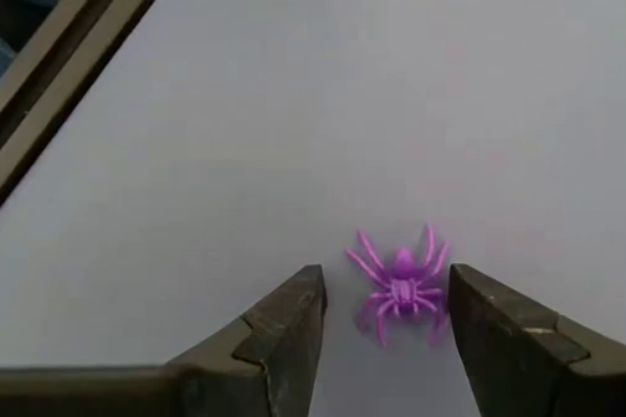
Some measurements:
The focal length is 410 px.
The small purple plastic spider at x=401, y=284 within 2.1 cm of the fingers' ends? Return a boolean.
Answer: True
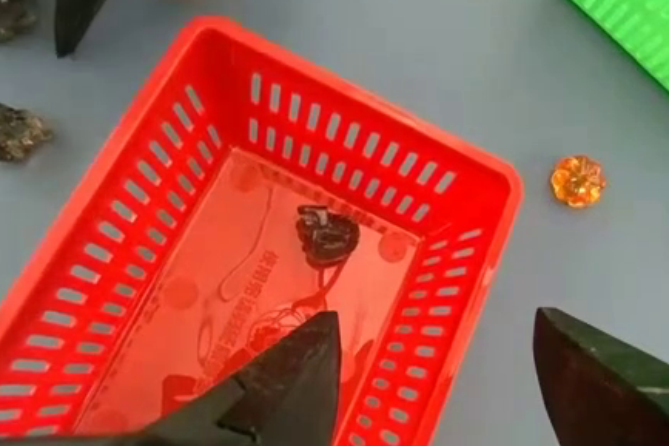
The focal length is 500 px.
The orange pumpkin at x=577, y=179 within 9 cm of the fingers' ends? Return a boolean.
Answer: False
